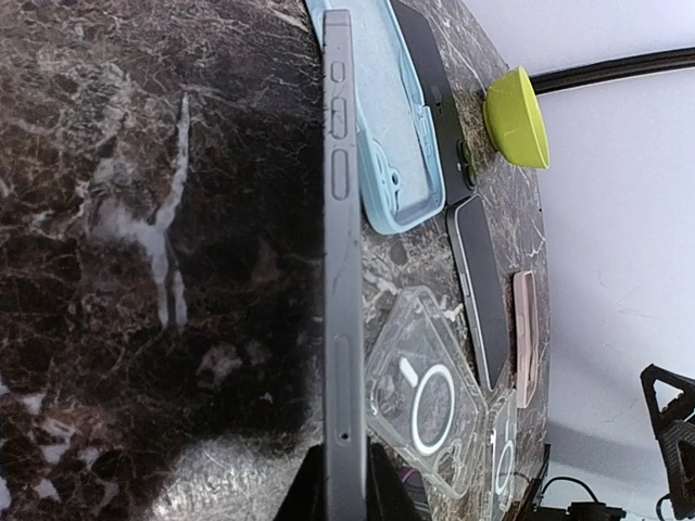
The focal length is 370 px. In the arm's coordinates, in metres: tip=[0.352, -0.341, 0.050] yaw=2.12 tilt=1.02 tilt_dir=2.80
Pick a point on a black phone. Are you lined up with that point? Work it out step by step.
Black phone: pixel (467, 219)
Spot straight below the gripper: (264, 433)
Error right in the picture ≈ 0.167 m
Error up in the picture ≈ 0.104 m
Picture right, in the arm's axes = (cos(yaw), sin(yaw)) = (cos(2.12), sin(2.12)) = (-0.522, 0.853)
Picture up, in the arm's axes = (-sin(yaw), cos(yaw)) = (-0.853, -0.522)
Move = error right · picture right + error up · picture up = 0.167 · (-0.522, 0.853) + 0.104 · (-0.853, -0.522) = (-0.176, 0.088) m
Target = tip + move = (0.352, -0.341) + (-0.176, 0.088) = (0.176, -0.253) m
Distance to move = √((-0.176)² + 0.088²) = 0.197 m
Lined up (within 0.02 m)? 0.197 ≥ 0.02, so no
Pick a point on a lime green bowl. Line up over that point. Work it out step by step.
Lime green bowl: pixel (513, 114)
Spot straight below the gripper: (264, 433)
Error right in the picture ≈ 0.245 m
Error up in the picture ≈ 0.219 m
Picture right, in the arm's axes = (cos(yaw), sin(yaw)) = (cos(2.12), sin(2.12)) = (-0.522, 0.853)
Picture up, in the arm's axes = (-sin(yaw), cos(yaw)) = (-0.853, -0.522)
Move = error right · picture right + error up · picture up = 0.245 · (-0.522, 0.853) + 0.219 · (-0.853, -0.522) = (-0.315, 0.095) m
Target = tip + move = (0.352, -0.341) + (-0.315, 0.095) = (0.037, -0.246) m
Distance to move = √((-0.315)² + 0.095²) = 0.329 m
Lined up already (within 0.02 m)? 0.329 ≥ 0.02, so no
